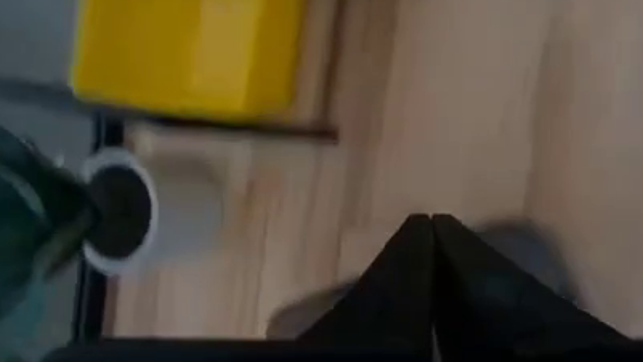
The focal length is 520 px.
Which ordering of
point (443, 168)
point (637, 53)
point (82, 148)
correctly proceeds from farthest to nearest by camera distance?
point (82, 148), point (443, 168), point (637, 53)

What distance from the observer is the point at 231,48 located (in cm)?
39.6

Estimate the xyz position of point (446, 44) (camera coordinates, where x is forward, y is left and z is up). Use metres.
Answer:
(0.370, -0.092, 0.101)

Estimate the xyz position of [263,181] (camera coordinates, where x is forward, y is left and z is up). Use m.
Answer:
(0.453, 0.047, 0.000)

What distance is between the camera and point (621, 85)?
313 mm

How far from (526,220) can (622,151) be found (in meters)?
0.078

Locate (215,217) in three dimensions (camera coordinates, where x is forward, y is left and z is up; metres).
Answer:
(0.469, 0.090, -0.031)

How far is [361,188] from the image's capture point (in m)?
0.404

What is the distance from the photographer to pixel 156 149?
498mm

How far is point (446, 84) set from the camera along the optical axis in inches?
14.57

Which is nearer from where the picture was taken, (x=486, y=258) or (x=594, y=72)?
(x=486, y=258)

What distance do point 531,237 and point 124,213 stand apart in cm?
30.6

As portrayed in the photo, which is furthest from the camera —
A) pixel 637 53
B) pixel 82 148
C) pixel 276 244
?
pixel 82 148

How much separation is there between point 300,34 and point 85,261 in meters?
0.325

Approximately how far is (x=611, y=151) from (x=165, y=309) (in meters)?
0.404

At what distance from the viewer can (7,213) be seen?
334 mm

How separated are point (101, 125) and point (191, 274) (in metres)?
0.170

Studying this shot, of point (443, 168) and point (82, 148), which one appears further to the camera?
point (82, 148)

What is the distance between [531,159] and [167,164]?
29.2cm

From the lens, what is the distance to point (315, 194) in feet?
1.393

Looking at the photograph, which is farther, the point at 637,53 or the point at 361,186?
the point at 361,186

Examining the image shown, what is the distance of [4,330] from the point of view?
28.6cm

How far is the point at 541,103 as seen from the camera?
0.338 metres
